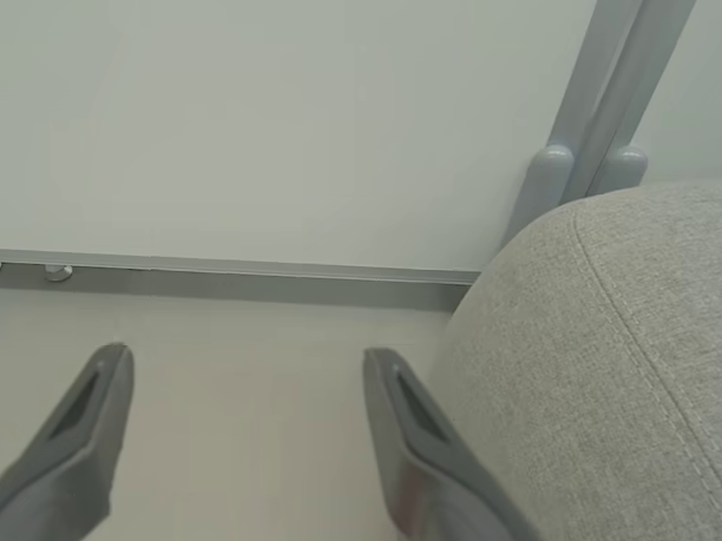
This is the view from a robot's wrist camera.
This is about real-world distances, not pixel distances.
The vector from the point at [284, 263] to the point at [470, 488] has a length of 61.1 cm.
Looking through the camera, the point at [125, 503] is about 49.1 cm away.
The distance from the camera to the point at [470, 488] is 8.0 cm.
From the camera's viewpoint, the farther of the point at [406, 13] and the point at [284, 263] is the point at [284, 263].
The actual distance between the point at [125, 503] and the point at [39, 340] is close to 25.5 cm.
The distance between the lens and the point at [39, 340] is 62.7 cm.
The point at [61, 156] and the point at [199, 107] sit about 16.1 cm from each other.
